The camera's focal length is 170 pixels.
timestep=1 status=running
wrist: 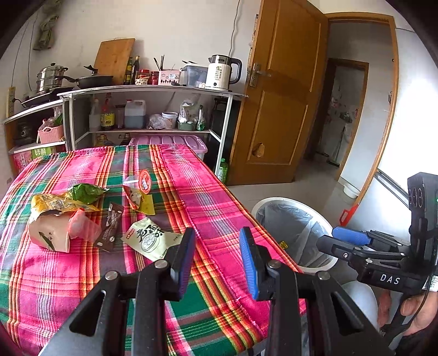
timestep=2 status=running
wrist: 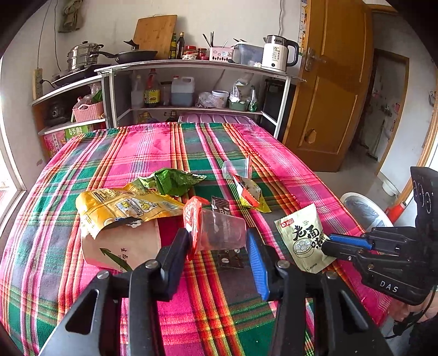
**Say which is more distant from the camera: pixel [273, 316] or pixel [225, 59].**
pixel [225, 59]

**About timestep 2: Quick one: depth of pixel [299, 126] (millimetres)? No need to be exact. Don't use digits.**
one thousand forty-one millimetres

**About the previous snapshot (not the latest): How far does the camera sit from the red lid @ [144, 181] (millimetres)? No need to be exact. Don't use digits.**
two hundred eighty-six millimetres

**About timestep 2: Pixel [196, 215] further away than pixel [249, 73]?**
no

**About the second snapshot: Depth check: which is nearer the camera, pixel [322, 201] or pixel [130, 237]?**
pixel [130, 237]

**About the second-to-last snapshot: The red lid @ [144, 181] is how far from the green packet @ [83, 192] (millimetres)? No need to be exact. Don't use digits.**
one hundred sixteen millimetres

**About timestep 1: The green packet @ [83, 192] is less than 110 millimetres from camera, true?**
no

